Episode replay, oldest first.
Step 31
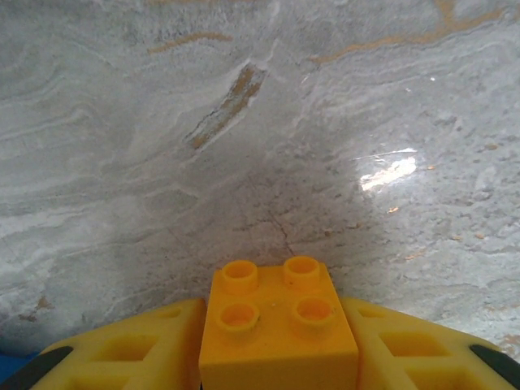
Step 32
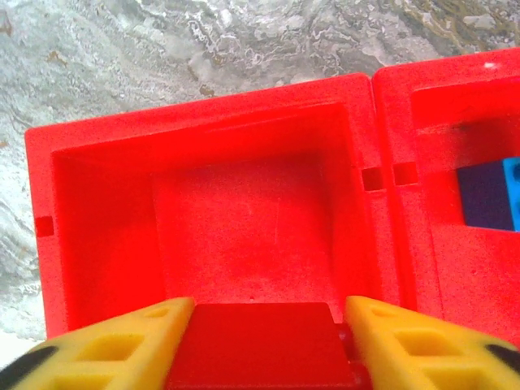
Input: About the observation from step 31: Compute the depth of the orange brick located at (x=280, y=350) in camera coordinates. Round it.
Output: 6 cm
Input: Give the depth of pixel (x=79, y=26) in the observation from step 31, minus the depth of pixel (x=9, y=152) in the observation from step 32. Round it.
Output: -13 cm
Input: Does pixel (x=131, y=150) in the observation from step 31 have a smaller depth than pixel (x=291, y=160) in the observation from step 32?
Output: yes
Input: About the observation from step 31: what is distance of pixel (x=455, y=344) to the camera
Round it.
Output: 6 cm
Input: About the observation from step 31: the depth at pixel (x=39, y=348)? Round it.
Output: 10 cm
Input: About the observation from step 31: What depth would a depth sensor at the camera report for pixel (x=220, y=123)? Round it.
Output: 8 cm
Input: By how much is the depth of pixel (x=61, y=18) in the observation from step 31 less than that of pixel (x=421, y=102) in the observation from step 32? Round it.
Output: 4 cm
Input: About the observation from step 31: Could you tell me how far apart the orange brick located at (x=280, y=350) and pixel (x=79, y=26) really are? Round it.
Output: 8 cm
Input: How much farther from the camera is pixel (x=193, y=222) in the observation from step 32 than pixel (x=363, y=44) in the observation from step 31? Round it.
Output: 11 cm
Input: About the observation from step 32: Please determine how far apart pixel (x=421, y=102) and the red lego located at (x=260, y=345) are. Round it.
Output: 9 cm
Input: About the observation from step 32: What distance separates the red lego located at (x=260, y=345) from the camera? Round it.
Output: 8 cm
